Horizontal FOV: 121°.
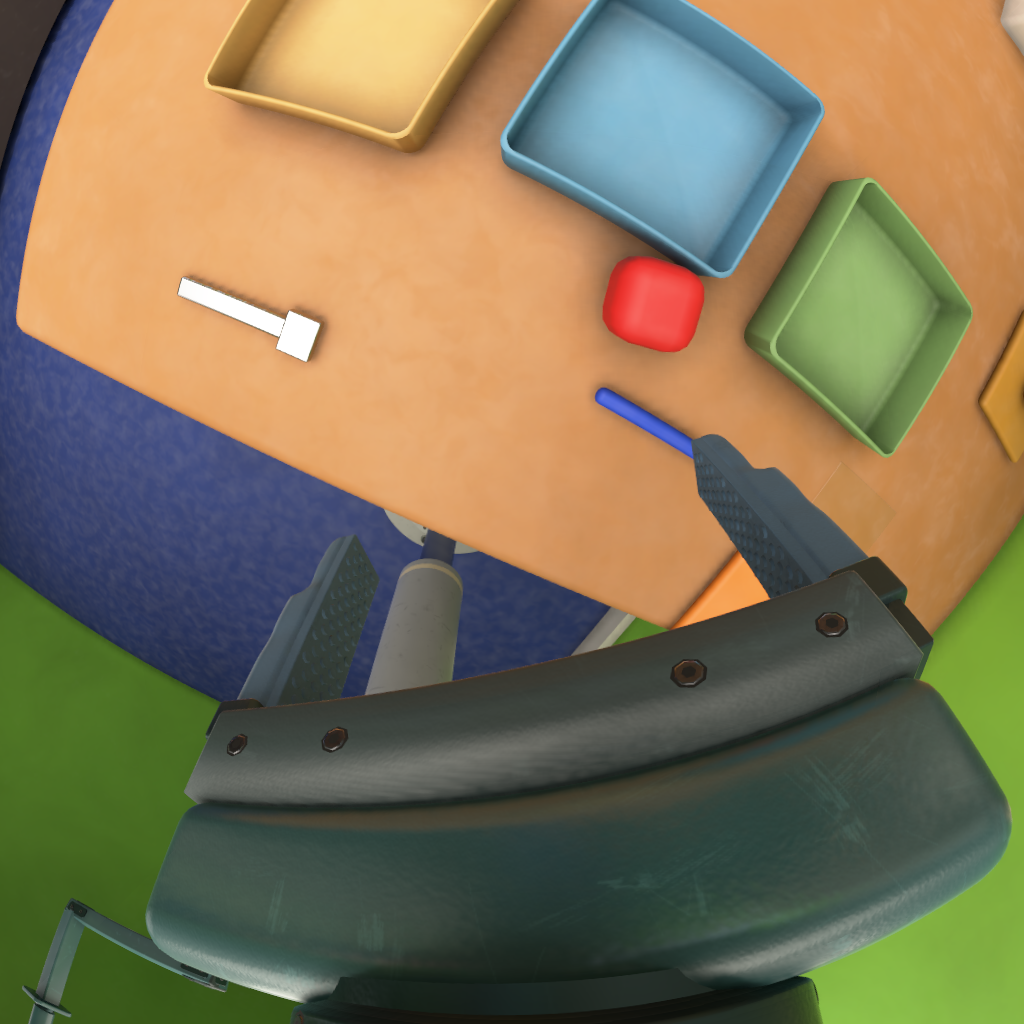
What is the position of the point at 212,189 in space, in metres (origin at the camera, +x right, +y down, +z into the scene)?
(-0.233, -0.251, 0.268)

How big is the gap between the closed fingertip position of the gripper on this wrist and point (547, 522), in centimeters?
26.2

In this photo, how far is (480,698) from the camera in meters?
0.063

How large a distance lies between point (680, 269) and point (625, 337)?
58 millimetres

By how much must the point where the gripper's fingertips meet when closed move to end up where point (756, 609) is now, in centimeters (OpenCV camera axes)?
(3.0, 1.3, -9.2)

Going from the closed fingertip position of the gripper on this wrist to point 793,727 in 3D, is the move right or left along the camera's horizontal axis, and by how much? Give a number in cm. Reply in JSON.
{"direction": "right", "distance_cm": 2.7}

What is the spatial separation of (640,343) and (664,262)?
5.6cm

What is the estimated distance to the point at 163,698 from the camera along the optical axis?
1559 millimetres

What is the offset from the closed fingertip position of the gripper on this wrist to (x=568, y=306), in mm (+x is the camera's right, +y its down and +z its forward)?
(36, -148, 173)

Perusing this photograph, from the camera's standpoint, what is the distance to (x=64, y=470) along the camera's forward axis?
1179mm

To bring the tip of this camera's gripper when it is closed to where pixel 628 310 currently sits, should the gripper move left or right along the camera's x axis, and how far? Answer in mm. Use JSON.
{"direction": "right", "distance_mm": 67}

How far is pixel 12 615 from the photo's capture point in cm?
129.8

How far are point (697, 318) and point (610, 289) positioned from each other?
0.060 metres

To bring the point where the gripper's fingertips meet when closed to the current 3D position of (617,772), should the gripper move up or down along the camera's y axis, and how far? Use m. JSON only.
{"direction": "down", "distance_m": 0.029}

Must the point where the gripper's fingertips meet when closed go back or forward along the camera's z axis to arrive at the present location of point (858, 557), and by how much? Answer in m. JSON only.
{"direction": "back", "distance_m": 0.077}

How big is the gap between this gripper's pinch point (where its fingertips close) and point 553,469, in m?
0.241

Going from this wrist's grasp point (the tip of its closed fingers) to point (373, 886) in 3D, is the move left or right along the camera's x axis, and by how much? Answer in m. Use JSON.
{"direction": "left", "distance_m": 0.019}

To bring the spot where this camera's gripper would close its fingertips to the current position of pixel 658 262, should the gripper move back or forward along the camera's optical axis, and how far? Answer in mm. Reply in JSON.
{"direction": "forward", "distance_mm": 111}

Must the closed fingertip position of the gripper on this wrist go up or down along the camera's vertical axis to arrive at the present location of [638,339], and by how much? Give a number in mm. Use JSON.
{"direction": "up", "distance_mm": 110}

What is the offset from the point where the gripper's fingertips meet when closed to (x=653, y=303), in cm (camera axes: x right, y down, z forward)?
(8.2, -12.8, 11.6)
